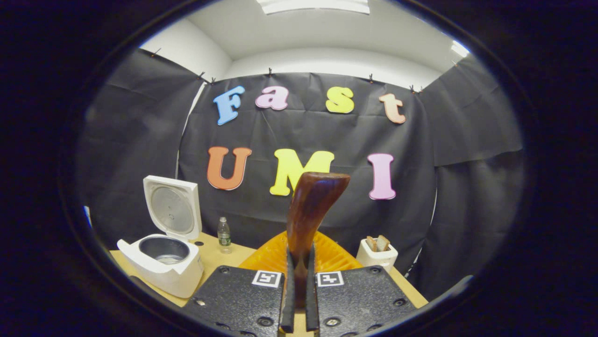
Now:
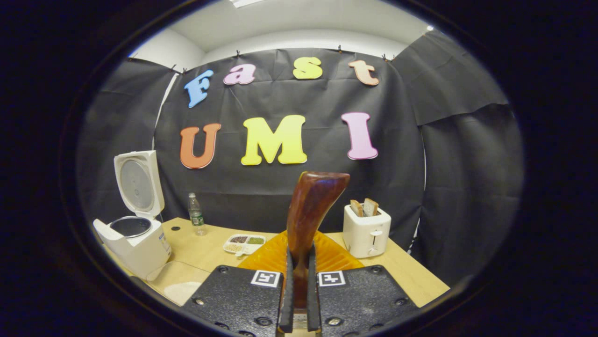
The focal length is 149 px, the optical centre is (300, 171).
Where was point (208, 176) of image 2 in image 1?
[236, 198]
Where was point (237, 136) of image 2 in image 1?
[267, 165]
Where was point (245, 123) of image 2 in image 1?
[276, 153]
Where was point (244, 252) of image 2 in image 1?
hidden
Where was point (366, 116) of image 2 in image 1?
[390, 158]
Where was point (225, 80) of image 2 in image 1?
[257, 102]
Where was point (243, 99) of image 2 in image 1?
[275, 127]
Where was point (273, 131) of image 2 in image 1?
[303, 165]
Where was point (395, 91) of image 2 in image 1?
[419, 129]
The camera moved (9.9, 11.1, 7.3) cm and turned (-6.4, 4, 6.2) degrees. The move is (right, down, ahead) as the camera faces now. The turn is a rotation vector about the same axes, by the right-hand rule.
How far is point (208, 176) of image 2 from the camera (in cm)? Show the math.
Same point in image 1: (236, 198)
Lens distortion: too large to triangulate
Depth: about 73.5 cm
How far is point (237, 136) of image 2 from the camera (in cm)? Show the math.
Same point in image 1: (267, 165)
Lens distortion: too large to triangulate
Depth: about 76.5 cm
